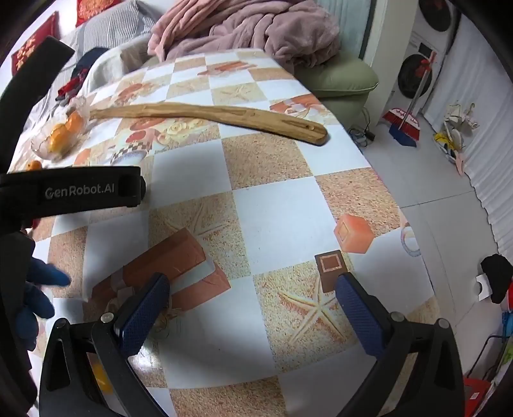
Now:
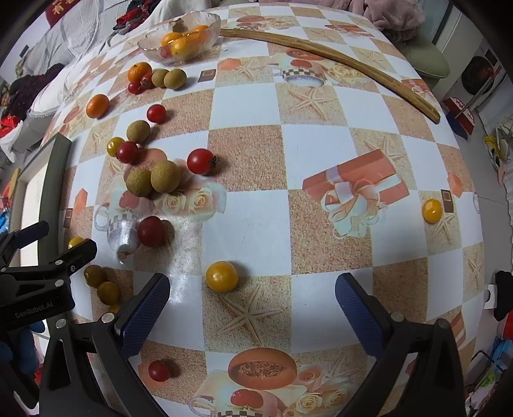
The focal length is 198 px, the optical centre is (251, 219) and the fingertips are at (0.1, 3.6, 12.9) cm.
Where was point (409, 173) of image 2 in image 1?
[235, 250]
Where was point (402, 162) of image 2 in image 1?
[223, 237]
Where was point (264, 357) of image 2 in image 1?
out of view
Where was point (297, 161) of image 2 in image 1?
[91, 266]
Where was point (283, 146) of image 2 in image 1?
[84, 251]
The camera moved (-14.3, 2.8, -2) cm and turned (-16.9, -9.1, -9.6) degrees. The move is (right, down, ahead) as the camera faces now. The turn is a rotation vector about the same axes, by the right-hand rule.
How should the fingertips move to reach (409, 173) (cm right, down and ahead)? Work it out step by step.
Match in image 1: (235, 250)
Lens distortion: too large to triangulate
Depth ≈ 14.2 cm
Right of the camera ≈ 15.2 cm
Down from the camera ≈ -4.4 cm
From the fingertips = (right, down, depth) - fingertips = (15.2, -4.4, 14.2) - (0.1, 3.6, 12.9) = (15.1, -8.0, 1.3) cm
Would the fingertips close on that exact spot? no
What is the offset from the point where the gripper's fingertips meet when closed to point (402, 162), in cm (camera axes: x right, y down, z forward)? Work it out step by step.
Match in image 1: (223, 237)
Lens distortion: too large to triangulate
Depth ≈ 14.5 cm
Right of the camera ≈ 14.6 cm
Down from the camera ≈ -5.5 cm
From the fingertips = (right, down, depth) - fingertips = (14.6, -5.5, 14.5) - (0.1, 3.6, 12.9) = (14.5, -9.1, 1.6) cm
Would the fingertips close on that exact spot? no
